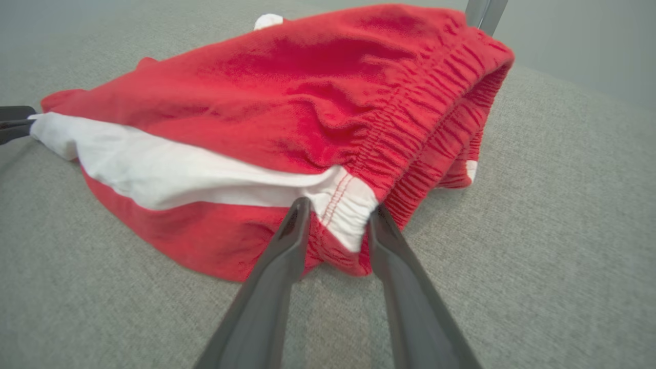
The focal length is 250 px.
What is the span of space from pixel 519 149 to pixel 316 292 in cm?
16.4

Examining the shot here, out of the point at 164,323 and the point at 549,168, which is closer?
the point at 164,323

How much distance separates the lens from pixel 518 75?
24.6 cm

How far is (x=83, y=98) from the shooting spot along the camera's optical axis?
0.167 m

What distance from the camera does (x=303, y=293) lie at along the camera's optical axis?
121 mm

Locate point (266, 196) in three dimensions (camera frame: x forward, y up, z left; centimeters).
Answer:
(12.1, -0.5, 2.9)

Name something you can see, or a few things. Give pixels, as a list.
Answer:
- elastic band [340,205]

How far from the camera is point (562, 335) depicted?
10.7 cm

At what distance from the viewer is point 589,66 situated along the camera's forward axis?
0.454m

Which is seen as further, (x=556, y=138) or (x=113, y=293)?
(x=556, y=138)

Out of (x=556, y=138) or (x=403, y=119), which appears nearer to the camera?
(x=403, y=119)

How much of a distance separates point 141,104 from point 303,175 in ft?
0.370

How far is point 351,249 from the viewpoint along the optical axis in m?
0.104

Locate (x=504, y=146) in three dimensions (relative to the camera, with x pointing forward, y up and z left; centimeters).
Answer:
(17.3, 2.7, -12.1)

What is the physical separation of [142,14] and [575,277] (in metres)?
0.538

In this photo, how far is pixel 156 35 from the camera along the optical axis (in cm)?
29.4

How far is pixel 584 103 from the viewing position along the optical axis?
0.725 ft

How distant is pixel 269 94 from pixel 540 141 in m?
0.189
